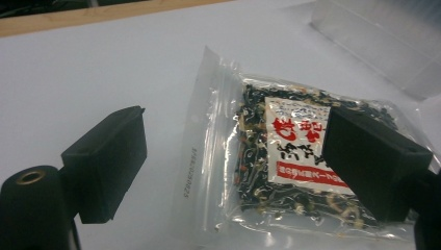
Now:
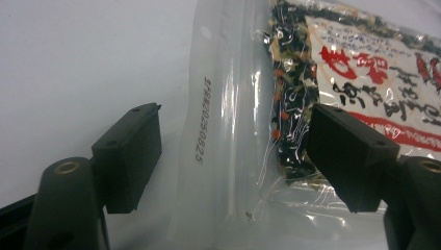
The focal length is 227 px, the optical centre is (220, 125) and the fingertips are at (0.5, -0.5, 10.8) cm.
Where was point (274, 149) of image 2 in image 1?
[235, 189]
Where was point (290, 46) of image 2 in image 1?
[252, 120]
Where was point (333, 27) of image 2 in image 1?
[284, 103]
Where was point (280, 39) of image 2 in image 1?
[245, 115]
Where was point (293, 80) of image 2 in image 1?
[251, 144]
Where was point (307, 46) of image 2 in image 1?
[263, 119]
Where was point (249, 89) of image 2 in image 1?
[221, 151]
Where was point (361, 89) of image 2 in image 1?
[298, 146]
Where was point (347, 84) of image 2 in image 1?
[289, 144]
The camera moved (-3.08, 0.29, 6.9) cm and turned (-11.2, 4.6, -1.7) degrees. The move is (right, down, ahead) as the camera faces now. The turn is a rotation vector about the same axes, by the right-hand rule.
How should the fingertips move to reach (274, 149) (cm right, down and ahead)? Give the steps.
Match in image 1: (235, 189)
Lens distortion: small
Without the rotation = (235, 189) rotated by (11.2, -4.6, 1.7) degrees = (215, 143)
Parallax in x = 215 - 274 = -59 px
Pixels from centre = 215 - 220 = -5 px
Depth = (focal length * move right - pixels from centre * move ahead) / parallax = (227 * (-3.08) - (-5) * 6.9) / (-59) = (-699.16 - (-34.5)) / (-59) = -664.66 / (-59) = 11.3 cm
Right of the camera = (x - centre x) * depth / focal length = (274 - 220) * 11.3 / 227 = 2.7 cm
Down from the camera = (y - centre y) * depth / focal length = (149 - 125) * 11.3 / 227 = 1.2 cm
From the fingertips = (right, down, depth) - fingertips = (2.7, 1.2, 11.3) - (0.5, -0.5, 10.8) = (2.2, 1.7, 0.5) cm
Would closing now pinch that exact spot? maybe
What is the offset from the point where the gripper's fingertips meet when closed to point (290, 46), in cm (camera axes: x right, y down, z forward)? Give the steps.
Match in image 1: (252, 120)
Lens distortion: small
Without the rotation = (252, 120) rotated by (11.2, -4.6, 1.7) degrees = (235, 76)
Parallax in x = 235 - 290 = -55 px
Pixels from centre = 235 - 220 = 15 px
Depth = (focal length * move right - pixels from centre * move ahead) / parallax = (227 * (-3.08) - 15 * 6.9) / (-55) = (-699.16 - 103.5) / (-55) = -802.66 / (-55) = 14.6 cm
Right of the camera = (x - centre x) * depth / focal length = (290 - 220) * 14.6 / 227 = 4.5 cm
Down from the camera = (y - centre y) * depth / focal length = (46 - 125) * 14.6 / 227 = -5.1 cm
From the fingertips = (right, down, depth) - fingertips = (4.5, -5.1, 14.6) - (0.5, -0.5, 10.8) = (4.0, -4.6, 3.8) cm
Would closing now pinch that exact spot? no
